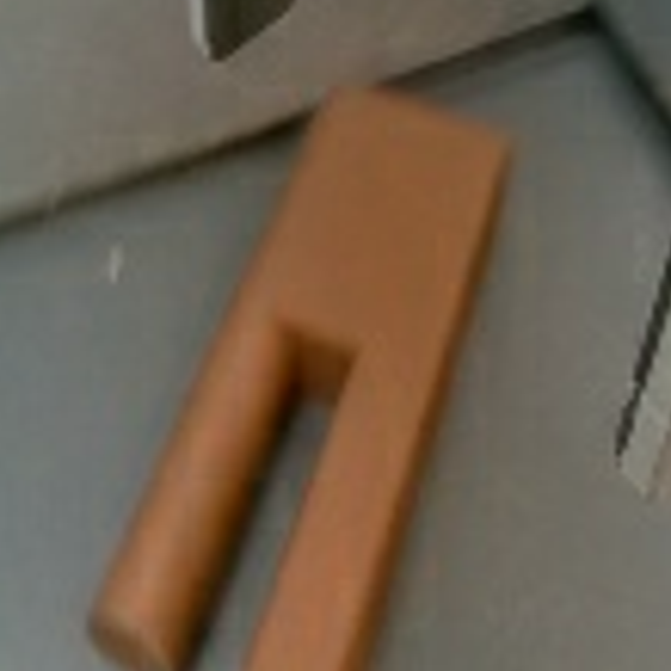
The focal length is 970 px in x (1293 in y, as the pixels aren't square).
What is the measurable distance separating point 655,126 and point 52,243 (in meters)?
0.204

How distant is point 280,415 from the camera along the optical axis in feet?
0.858

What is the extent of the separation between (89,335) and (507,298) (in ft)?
0.413

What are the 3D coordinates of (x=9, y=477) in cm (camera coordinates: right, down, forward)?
(-8.9, 2.9, 26.4)

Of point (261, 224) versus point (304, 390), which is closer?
point (304, 390)

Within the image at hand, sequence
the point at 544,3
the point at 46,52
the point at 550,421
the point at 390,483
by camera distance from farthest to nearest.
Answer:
1. the point at 544,3
2. the point at 46,52
3. the point at 550,421
4. the point at 390,483

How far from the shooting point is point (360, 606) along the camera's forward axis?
22.1 cm

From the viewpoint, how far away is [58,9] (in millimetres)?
299

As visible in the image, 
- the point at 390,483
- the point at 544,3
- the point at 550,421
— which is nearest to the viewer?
the point at 390,483

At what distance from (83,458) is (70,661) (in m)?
0.045

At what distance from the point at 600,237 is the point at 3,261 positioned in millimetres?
187

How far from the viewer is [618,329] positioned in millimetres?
288

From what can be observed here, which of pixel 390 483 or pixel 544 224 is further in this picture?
pixel 544 224

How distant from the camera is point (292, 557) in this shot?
0.226 metres

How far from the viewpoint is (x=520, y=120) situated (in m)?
0.333

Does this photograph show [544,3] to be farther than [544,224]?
Yes

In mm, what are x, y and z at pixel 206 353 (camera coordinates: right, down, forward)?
(-38, 4, 284)

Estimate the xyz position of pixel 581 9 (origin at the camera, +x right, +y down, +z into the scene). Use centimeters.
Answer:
(8.9, -8.8, 34.9)

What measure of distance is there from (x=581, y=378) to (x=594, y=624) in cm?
6.0

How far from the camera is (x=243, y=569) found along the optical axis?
0.820 feet

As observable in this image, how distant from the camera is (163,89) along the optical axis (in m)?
0.309

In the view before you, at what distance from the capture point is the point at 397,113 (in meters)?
0.299

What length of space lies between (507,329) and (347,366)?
5.7 cm
